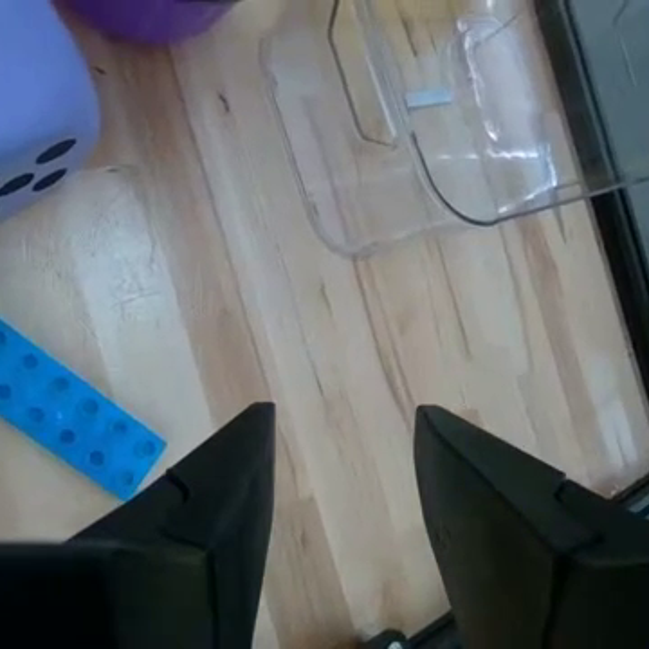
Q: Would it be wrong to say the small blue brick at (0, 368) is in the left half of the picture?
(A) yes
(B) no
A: (B)
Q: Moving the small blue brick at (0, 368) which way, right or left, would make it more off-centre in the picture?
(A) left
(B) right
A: (A)
